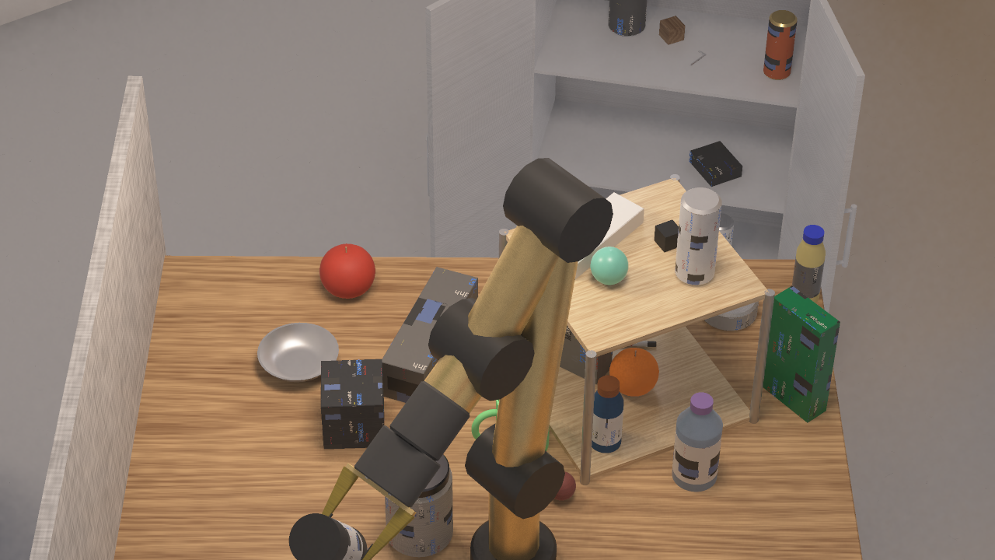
Prompt: Give the depth of the can at [698, 236] relative to the camera. Give it in metres.
Response: 2.83 meters.

Prompt: Please give distance of the bottle at [697, 445] from the bowl at [297, 351]. Give it in metres.
Response: 0.62 meters.

Prompt: Less than 2 meters from the camera: is that where the bowl at [297, 351] is? Reply YES or NO.
Response: NO.

Prompt: I need the actual distance from the can at [698, 236] to the surface at [614, 185], not the on-screen one. Give it in metres.
Response: 1.56 meters.

Prompt: Find the depth of the bottle at [697, 445]. Give it in metres.
Response: 2.90 meters.

Prompt: Please report the distance between the lens and the surface at [614, 185]. Give it in metres.
Response: 4.39 meters.

Prompt: Which one is closer up, the surface at [473, 551] or the surface at [640, 166]?
Response: The surface at [473, 551].

Prompt: What's the z-distance of the surface at [528, 46] from the camera, in metres?
Response: 4.17 meters.

